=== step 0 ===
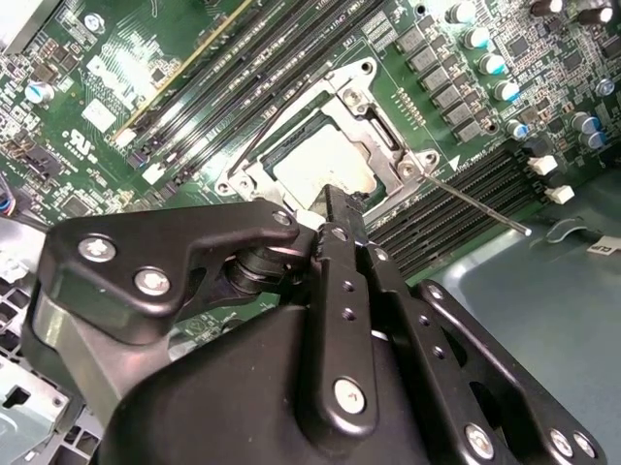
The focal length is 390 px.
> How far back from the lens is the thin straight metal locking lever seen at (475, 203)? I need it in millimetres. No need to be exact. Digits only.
203
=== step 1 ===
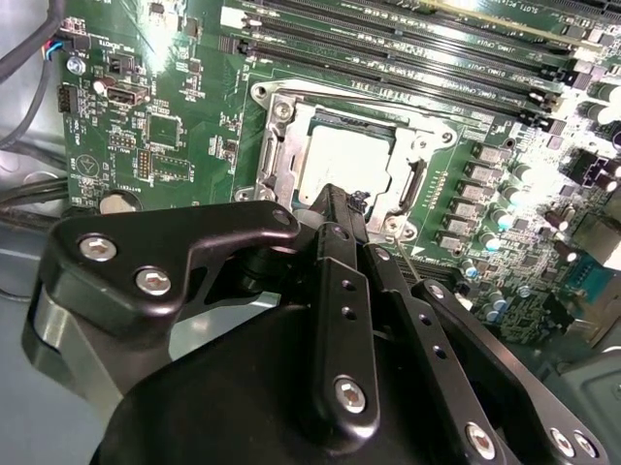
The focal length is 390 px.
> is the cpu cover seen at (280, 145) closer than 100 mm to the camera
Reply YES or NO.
NO
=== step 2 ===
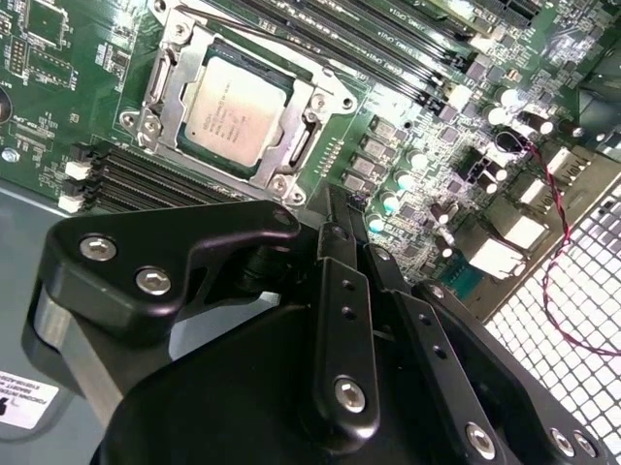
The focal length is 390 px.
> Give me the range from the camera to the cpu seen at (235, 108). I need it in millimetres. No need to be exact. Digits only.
181
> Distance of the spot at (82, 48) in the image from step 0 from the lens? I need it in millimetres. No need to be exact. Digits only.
175
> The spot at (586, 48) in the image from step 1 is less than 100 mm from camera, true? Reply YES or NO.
NO
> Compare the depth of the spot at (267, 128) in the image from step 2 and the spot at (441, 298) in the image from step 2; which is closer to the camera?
spot at (441, 298) in the image from step 2
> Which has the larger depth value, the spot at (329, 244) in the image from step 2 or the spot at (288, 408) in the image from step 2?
spot at (329, 244) in the image from step 2
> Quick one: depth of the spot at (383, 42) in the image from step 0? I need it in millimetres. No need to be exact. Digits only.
172
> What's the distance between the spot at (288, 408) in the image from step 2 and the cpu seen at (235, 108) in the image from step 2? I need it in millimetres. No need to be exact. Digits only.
149
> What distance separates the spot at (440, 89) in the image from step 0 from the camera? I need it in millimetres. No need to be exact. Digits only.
179
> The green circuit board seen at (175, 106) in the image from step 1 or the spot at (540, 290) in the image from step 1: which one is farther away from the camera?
spot at (540, 290) in the image from step 1
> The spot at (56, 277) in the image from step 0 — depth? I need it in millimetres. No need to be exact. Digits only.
68
